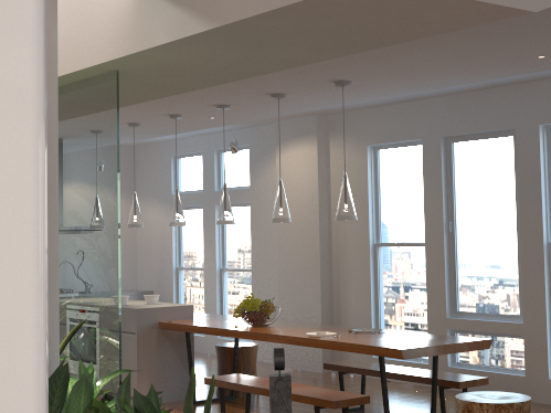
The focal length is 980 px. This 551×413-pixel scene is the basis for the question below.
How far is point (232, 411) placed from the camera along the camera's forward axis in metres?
8.12

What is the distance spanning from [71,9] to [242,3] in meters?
1.44

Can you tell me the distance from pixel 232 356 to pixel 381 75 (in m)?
3.25

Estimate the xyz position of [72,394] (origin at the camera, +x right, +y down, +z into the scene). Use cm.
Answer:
(-81, 75, 392)

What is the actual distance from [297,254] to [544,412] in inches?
136

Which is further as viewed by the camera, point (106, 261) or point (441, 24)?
point (106, 261)

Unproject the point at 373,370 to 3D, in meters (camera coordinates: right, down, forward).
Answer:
(0.76, 1.27, 7.67)

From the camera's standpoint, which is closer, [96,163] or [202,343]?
[96,163]

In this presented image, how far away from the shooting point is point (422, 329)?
31.1 feet

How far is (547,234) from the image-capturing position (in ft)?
27.5

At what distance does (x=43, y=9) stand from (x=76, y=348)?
16.5 ft

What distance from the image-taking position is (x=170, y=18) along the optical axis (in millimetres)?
4126

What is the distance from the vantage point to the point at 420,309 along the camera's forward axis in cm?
951

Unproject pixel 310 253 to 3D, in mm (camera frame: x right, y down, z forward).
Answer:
(371, 496, 10435)

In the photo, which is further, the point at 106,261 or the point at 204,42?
the point at 106,261

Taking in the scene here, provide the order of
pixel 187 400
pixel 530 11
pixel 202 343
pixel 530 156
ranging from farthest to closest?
pixel 202 343 > pixel 530 156 > pixel 187 400 > pixel 530 11

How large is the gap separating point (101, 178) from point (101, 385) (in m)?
1.05

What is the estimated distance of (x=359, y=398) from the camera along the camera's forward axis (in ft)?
21.0

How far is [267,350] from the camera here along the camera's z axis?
11.2 m

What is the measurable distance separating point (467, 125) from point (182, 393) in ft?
11.5

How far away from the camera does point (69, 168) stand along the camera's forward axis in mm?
5158

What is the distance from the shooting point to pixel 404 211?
972cm

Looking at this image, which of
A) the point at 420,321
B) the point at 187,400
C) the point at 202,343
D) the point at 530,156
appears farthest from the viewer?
the point at 202,343
